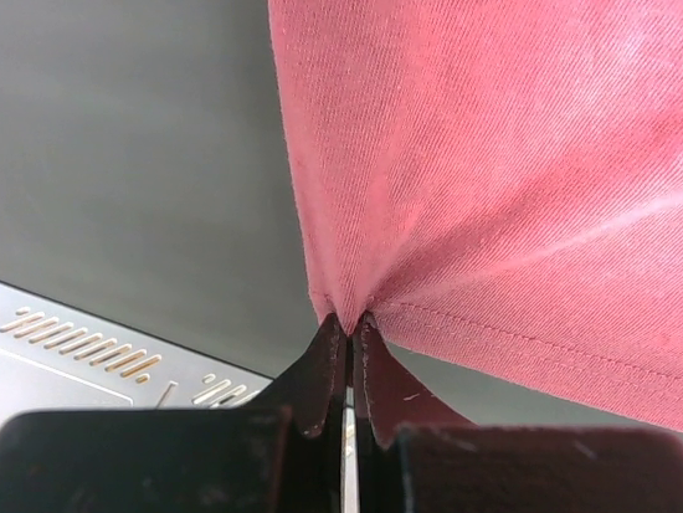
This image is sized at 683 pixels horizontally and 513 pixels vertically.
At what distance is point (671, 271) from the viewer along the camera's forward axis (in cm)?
10.9

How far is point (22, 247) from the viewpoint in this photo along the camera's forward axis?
178 mm

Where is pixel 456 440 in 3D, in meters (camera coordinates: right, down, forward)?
(0.008, 0.013, 0.033)

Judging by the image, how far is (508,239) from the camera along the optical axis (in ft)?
0.374

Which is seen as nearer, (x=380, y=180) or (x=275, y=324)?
(x=380, y=180)

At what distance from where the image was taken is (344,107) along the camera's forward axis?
105 millimetres

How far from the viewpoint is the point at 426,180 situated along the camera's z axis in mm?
113

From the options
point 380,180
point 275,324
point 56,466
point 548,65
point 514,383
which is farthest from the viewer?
point 275,324

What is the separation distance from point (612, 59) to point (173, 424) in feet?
0.309

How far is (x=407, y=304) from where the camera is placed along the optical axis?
0.137 metres

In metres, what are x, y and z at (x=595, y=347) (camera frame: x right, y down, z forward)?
(0.069, 0.025, 0.129)

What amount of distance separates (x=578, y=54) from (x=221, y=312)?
13.0cm

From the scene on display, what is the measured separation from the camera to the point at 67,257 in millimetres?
174

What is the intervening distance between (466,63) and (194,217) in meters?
0.086

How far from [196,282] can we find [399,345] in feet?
0.228

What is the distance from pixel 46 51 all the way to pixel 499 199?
0.114m

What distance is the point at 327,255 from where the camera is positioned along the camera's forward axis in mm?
130

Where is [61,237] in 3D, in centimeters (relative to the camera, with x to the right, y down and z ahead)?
(-9.6, -0.6, 16.7)

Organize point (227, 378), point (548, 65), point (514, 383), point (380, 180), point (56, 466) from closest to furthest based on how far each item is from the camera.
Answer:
point (56, 466), point (548, 65), point (380, 180), point (514, 383), point (227, 378)

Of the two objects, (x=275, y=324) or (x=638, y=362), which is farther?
(x=275, y=324)

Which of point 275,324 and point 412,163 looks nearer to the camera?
point 412,163

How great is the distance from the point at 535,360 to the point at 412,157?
70mm

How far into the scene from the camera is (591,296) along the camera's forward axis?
0.120 m
